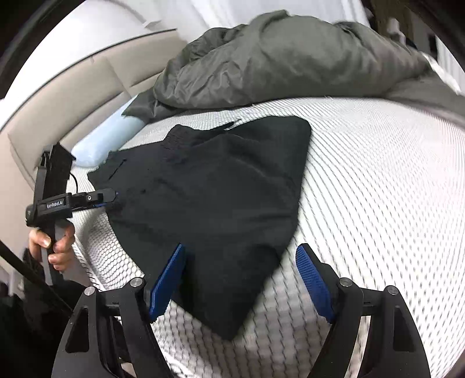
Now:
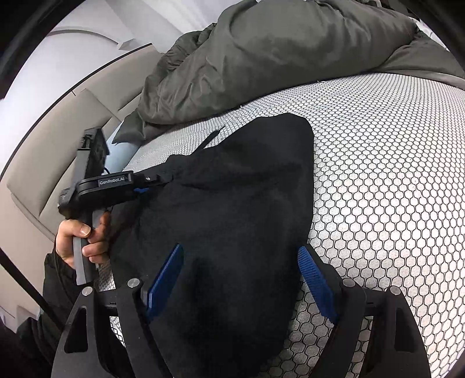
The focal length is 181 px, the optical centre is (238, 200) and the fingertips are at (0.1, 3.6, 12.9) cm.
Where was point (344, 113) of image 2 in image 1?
[343, 126]
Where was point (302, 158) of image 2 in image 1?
[297, 155]
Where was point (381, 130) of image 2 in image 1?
[374, 146]
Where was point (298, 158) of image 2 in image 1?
[294, 155]
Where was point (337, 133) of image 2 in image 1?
[334, 141]
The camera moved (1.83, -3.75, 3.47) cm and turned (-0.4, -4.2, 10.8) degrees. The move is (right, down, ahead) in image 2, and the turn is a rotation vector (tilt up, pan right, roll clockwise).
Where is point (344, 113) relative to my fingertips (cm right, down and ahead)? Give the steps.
Match in image 1: (343, 126)
Lens distortion: too large to triangulate
Depth by eye ≈ 21.7 cm
Right of the camera ≈ 16.2 cm
Down from the camera ≈ -13.2 cm
Offset = (right, down, depth) − fingertips = (16.2, -13.2, 21.7) − (0.1, 3.6, 12.9) = (16.1, -16.8, 8.8) cm
Is that point where the fingertips would close? no
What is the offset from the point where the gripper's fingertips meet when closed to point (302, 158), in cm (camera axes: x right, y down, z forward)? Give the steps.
Match in image 1: (297, 155)
Lens distortion: too large to triangulate
Depth by eye ≈ 16.9 cm
Right of the camera ≈ 6.4 cm
Down from the camera ≈ -4.2 cm
Offset = (right, down, depth) − fingertips = (6.4, -4.2, 16.9) − (0.1, 3.6, 12.9) = (6.3, -7.8, 4.0) cm
Is that point where the fingertips would close? no
